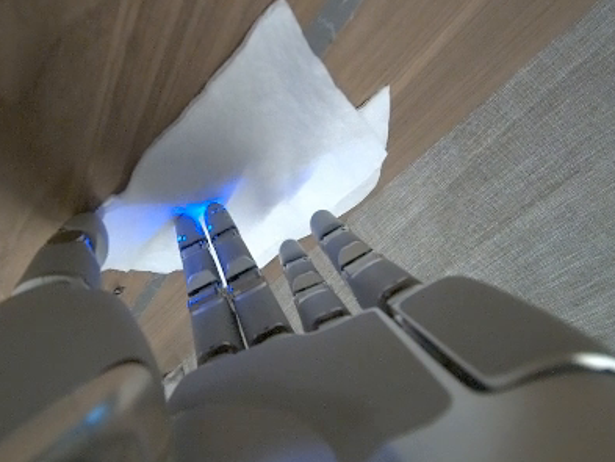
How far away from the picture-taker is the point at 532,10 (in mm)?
248

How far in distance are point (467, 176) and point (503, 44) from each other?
0.126m

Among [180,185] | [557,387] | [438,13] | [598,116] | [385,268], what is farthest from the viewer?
[598,116]

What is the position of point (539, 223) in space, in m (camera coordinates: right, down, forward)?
(0.186, -0.005, 0.345)

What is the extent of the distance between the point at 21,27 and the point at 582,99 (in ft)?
1.208

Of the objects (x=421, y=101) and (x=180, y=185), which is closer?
(x=180, y=185)

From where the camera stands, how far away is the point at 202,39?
10.3cm

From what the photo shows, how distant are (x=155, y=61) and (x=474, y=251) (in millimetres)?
347

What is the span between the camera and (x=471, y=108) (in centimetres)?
35.0

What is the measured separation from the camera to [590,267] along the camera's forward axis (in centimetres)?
33.1

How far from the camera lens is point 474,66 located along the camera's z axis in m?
0.268

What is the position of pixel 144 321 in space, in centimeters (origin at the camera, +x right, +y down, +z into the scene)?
(-15.0, 7.7, 29.4)

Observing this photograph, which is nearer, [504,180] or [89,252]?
[89,252]

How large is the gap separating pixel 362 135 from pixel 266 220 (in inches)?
2.69

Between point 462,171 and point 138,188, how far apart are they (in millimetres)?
318

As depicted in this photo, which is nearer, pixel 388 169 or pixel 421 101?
pixel 421 101

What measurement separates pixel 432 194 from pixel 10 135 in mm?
367

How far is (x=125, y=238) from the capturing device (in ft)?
0.503

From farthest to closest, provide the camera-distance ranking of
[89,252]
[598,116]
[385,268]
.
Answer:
[598,116], [385,268], [89,252]

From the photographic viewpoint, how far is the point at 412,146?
33.7 cm

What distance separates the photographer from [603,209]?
0.322 meters

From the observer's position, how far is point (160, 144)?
124mm

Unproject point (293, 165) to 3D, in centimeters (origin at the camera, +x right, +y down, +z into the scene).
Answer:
(-0.9, -3.1, 18.4)
